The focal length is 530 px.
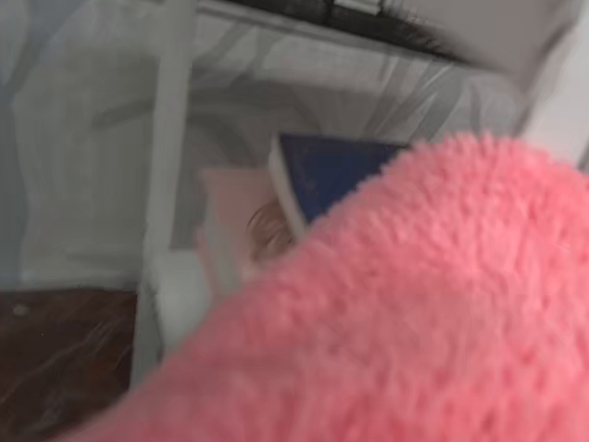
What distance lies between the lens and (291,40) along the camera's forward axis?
50.9cm

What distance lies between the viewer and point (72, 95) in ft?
1.604

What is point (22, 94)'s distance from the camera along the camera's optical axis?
481mm

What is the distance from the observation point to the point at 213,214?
0.269 metres

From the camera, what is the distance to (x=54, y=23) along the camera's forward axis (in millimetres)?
460

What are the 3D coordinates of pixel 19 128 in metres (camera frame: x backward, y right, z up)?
(-0.492, -0.195, 0.065)

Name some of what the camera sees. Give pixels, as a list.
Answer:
- cloth (368, 421)

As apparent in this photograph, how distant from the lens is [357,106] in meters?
0.560

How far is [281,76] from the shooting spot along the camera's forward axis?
522 mm

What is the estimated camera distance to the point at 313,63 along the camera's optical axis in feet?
1.719

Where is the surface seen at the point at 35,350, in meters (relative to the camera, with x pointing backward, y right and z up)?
(-0.465, -0.176, -0.089)
